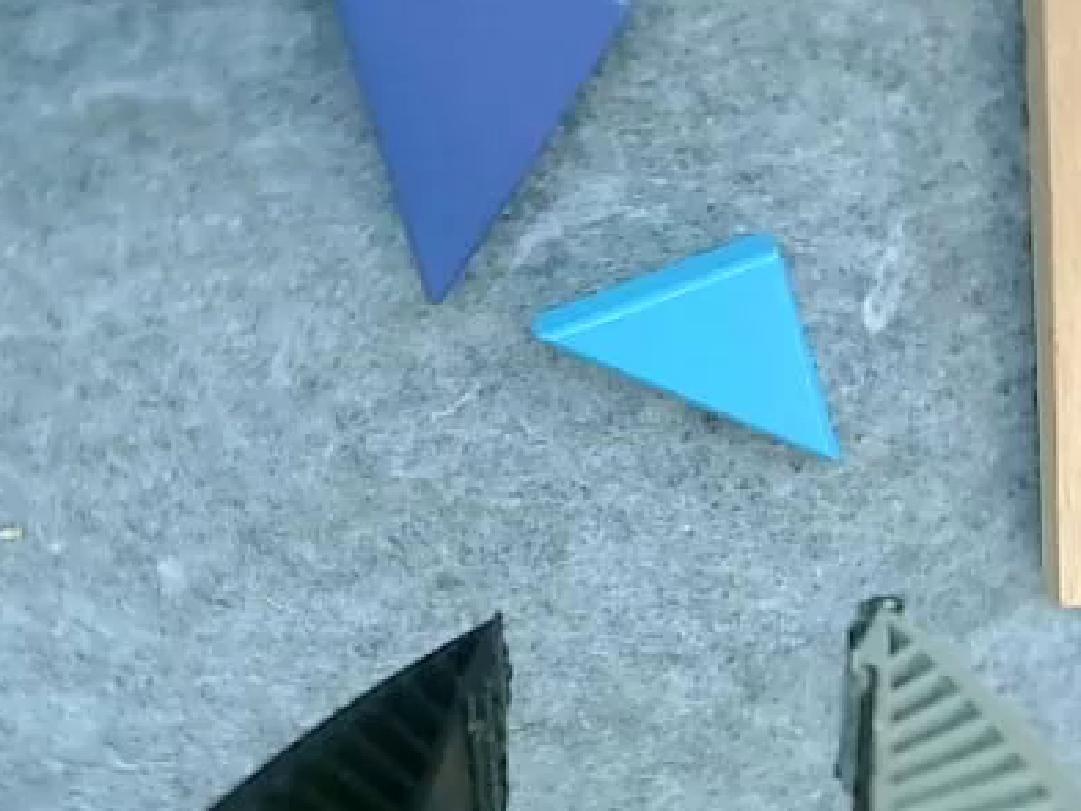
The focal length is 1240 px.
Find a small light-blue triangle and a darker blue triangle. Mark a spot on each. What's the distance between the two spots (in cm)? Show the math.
Small light-blue triangle: at (708, 328), depth ~ 16.0 cm
Darker blue triangle: at (482, 17), depth ~ 13.8 cm
Difference in the image plane ~ 4.2 cm
Depth difference = 16.0 - 13.8 = 2.2 cm
Straight-line distance = sqrt(difference in the image plane**2 + depth difference**2) = sqrt(4.2**2 + 2.2**2) = 4.7 cm
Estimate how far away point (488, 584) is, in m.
0.193
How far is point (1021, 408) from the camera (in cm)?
17.6
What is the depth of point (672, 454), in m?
0.180
